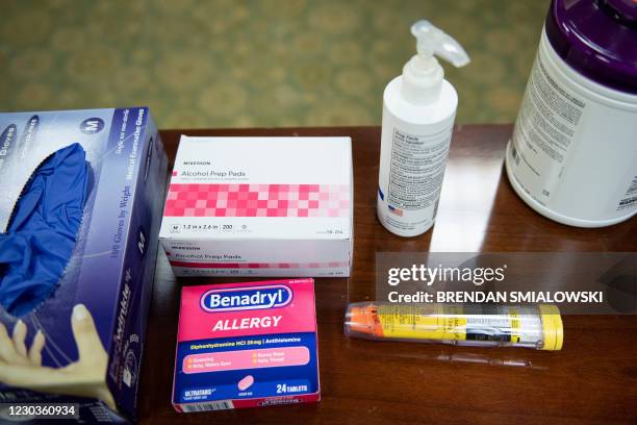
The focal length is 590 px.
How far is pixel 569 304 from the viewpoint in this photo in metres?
0.59

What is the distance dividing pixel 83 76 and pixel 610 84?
1.19m

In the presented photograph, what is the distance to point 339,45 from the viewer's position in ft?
4.47

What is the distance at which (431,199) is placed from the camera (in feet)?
1.92

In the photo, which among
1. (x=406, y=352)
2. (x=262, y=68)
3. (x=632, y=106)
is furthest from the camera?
(x=262, y=68)

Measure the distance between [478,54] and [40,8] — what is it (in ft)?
3.49

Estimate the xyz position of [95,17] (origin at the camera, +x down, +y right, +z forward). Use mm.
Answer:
(-474, -543, 1444)

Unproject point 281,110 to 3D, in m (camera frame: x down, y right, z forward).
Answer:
(-0.22, -0.08, 1.29)

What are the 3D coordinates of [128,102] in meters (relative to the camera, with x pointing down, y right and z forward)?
(-0.24, -0.42, 1.31)

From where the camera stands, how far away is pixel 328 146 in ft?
1.99

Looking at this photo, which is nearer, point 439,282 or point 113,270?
point 113,270

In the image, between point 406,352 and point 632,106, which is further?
point 406,352

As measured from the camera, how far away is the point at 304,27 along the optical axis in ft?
4.58

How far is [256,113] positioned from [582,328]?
876 mm

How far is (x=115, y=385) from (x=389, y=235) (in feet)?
1.01

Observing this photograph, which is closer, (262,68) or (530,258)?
(530,258)

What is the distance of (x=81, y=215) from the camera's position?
1.77 ft

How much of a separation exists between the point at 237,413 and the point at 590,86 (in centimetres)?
41

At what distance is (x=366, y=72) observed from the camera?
132 centimetres

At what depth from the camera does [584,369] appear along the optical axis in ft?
1.81

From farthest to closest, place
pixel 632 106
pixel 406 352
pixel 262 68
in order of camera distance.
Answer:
1. pixel 262 68
2. pixel 406 352
3. pixel 632 106

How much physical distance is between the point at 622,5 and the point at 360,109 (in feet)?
2.76

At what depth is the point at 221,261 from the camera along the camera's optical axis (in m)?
0.58
